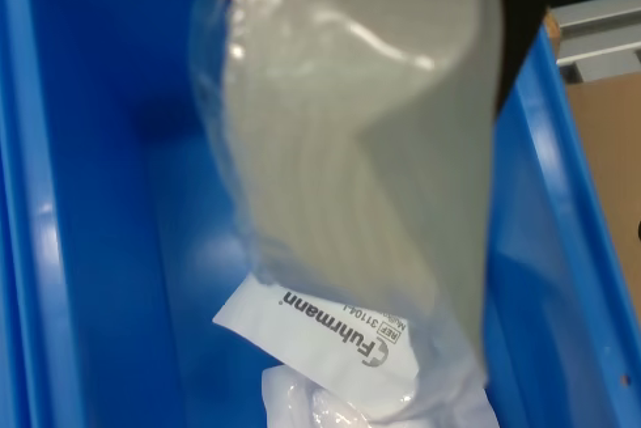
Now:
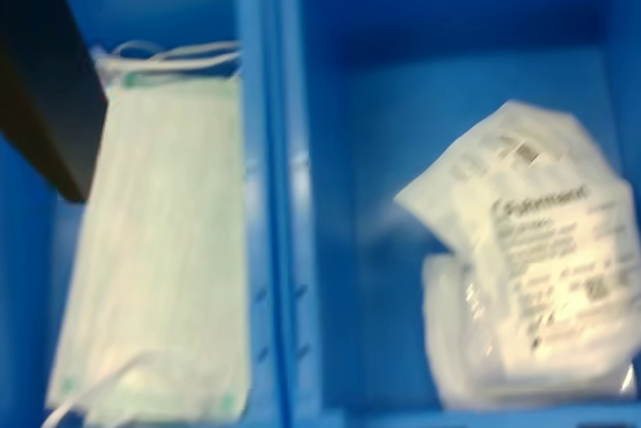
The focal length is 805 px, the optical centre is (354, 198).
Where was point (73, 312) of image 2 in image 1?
out of view
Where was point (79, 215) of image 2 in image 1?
out of view
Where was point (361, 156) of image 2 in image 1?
[174, 255]
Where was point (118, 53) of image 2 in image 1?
out of view
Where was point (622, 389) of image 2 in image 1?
out of view
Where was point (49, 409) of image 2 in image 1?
out of view
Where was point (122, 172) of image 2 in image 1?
out of view
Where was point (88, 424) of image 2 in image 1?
out of view
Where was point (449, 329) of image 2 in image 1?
out of view
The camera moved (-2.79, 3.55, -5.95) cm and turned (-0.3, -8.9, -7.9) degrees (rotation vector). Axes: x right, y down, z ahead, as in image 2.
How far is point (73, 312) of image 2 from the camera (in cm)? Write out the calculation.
Match in image 1: out of view, so can't triangulate
Depth ≈ 37.8 cm
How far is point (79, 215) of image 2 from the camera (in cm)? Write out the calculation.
Match in image 1: out of view, so can't triangulate
Depth ≈ 41.1 cm
